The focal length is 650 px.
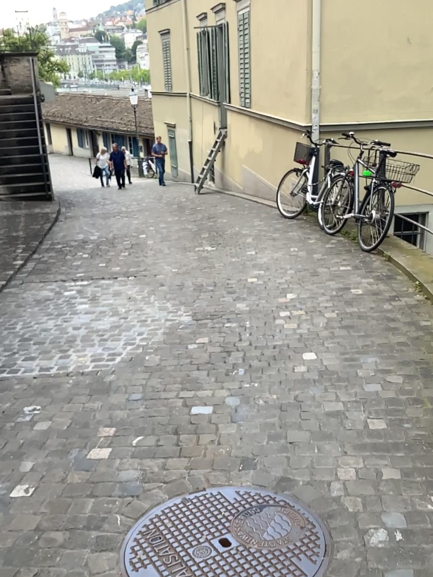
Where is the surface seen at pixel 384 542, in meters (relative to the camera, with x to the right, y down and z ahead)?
(0.56, 0.85, 2.13)

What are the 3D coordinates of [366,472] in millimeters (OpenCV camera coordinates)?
(602, 741, 2565)

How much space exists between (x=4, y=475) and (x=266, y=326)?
218cm

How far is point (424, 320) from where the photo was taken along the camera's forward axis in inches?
170

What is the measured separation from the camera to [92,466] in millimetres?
2772

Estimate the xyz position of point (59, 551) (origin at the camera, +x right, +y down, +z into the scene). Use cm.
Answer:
(-54, 90, 221)

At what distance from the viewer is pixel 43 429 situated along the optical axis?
316cm

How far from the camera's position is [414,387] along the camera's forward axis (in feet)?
10.9

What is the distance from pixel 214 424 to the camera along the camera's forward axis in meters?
3.11

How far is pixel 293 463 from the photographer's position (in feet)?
8.83

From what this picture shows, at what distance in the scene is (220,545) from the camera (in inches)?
86.4

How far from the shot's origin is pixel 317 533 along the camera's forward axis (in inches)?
87.0

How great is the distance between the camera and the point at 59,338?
457 cm

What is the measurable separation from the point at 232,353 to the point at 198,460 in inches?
50.9

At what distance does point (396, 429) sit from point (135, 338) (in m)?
2.09

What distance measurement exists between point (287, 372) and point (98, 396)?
1057 mm
